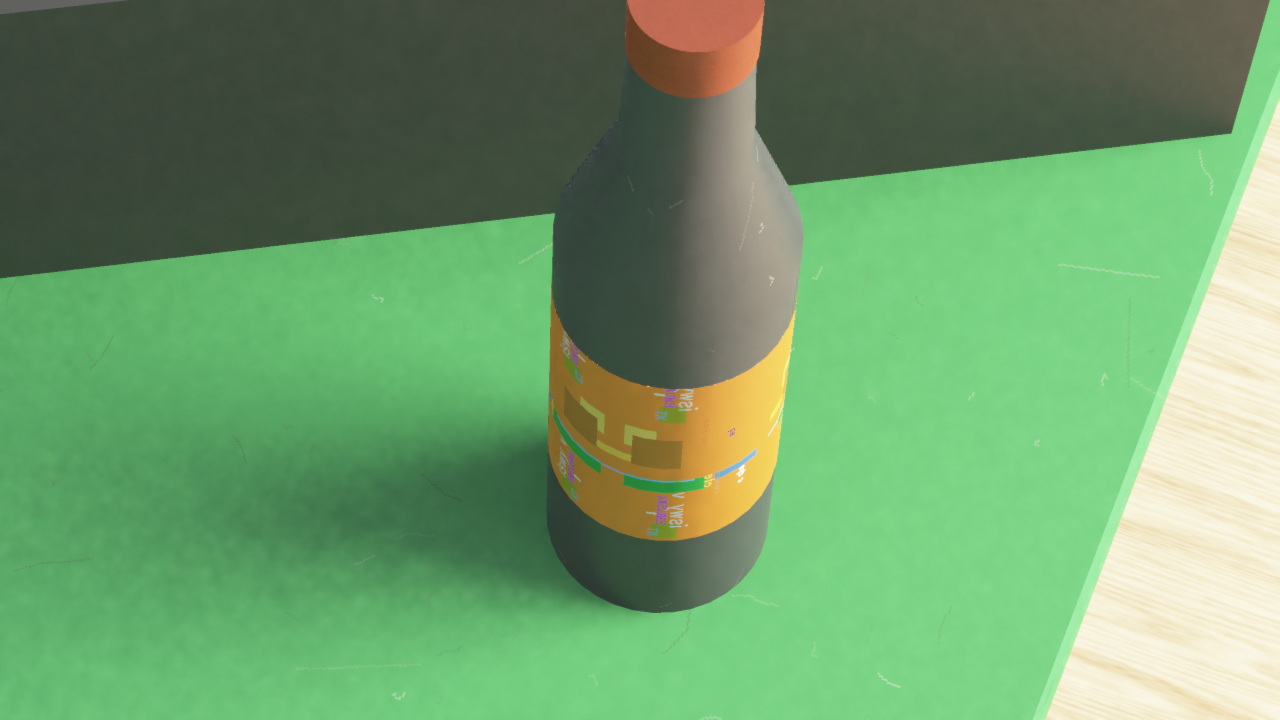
the bottle near [672, 320] depth (from camera) = 88.3 cm
point-to-point distance the bottle near [672, 320]–the spot at [1276, 130] = 109.0 cm
estimated depth of the spot at [258, 160] = 102.4 cm
greater camera distance (the spot at [1276, 130], the spot at [974, 39]) = The spot at [1276, 130]
